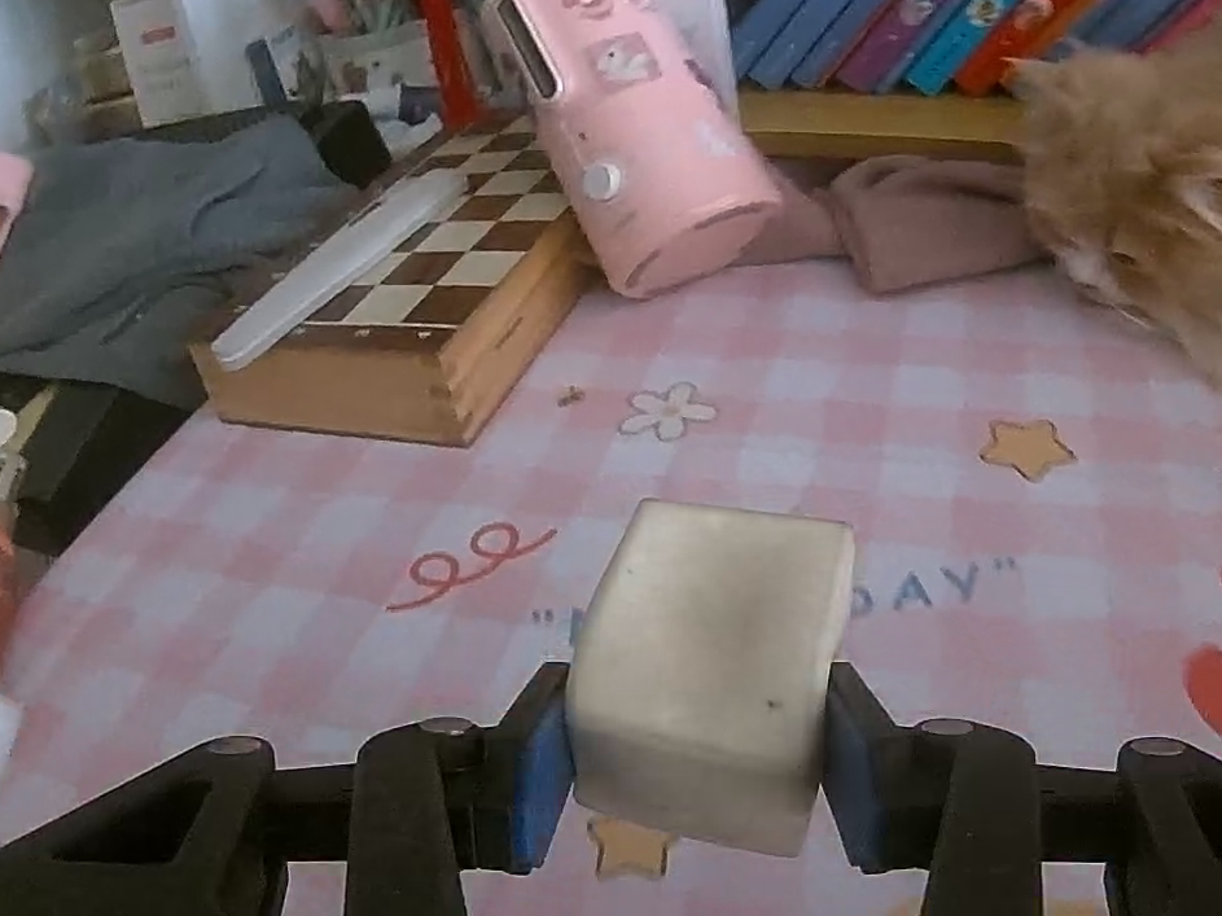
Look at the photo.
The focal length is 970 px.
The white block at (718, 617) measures 35mm across.
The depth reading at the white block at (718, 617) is 135mm.
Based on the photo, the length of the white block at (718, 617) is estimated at 49mm.
